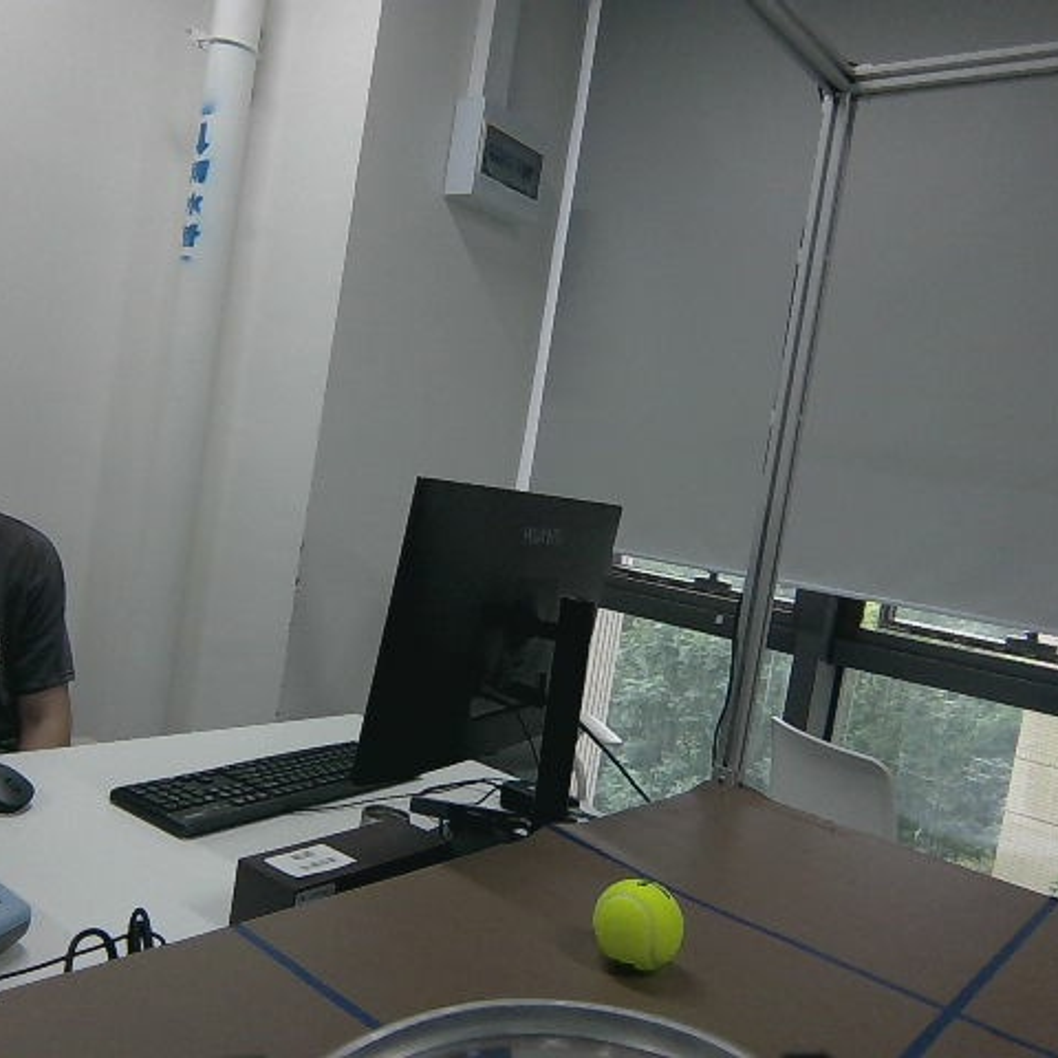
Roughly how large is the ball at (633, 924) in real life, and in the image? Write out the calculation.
Real span ≈ 6.9 cm
Endpoints: (594, 924), (684, 924)
Span in the image = 684 - 594 = 90 px
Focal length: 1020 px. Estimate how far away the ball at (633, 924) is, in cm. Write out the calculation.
Depth = focal length * real span / span in the image = 1020 * 6.9 / 90 = 78.2 cm
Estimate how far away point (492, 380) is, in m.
2.79
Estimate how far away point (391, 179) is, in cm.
241.4
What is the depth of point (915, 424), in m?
2.27
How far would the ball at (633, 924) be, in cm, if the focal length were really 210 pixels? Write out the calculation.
Depth = focal length * real span / span in the image = 210 * 6.9 / 90 = 16.1 cm
